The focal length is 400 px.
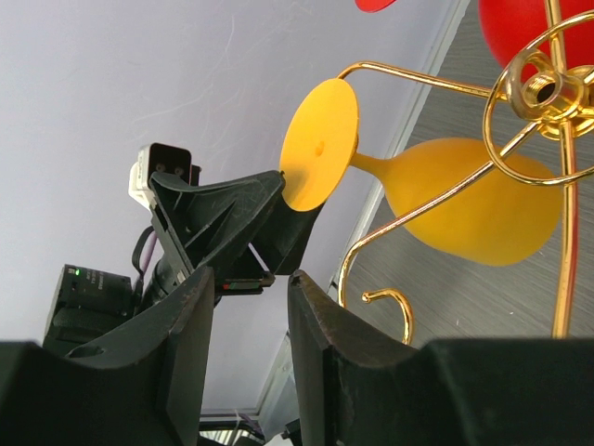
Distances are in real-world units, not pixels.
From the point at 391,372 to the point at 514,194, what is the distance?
248mm

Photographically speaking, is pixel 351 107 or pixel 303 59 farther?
pixel 303 59

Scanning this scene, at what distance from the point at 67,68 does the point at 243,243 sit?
0.41 m

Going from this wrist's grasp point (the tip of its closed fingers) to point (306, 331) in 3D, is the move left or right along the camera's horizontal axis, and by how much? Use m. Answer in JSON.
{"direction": "right", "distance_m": 0.021}

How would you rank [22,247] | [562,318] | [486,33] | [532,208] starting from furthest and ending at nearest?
1. [22,247]
2. [532,208]
3. [486,33]
4. [562,318]

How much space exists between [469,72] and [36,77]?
57.5 centimetres

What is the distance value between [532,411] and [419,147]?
24.3 centimetres

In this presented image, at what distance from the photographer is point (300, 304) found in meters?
0.11

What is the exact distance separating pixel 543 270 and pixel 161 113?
0.51m

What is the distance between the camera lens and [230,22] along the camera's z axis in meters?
0.55

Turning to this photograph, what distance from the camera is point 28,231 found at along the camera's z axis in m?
0.54

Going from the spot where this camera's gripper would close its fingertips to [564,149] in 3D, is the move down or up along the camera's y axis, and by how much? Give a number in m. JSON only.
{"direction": "up", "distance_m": 0.044}

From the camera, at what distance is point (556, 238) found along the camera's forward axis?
0.45m

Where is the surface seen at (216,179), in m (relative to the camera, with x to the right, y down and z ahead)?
(-0.130, -0.069, 0.638)

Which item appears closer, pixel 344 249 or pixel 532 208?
pixel 532 208

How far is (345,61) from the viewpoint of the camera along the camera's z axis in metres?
0.65

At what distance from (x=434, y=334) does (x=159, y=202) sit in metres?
0.41

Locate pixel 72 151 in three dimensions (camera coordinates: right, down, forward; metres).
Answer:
(-0.312, -0.099, 0.529)

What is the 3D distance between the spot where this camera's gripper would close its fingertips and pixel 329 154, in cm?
9.4

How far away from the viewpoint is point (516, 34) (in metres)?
0.23

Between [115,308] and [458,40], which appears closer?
[115,308]

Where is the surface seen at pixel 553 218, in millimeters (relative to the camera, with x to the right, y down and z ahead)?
(162, -3, 270)

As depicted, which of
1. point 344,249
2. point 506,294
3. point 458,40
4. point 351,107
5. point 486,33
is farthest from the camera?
point 344,249

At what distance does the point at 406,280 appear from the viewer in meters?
0.60

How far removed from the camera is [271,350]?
0.84m

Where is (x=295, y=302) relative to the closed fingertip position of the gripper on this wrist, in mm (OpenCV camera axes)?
(18, 3, -33)

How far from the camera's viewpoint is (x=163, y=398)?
0.217 feet
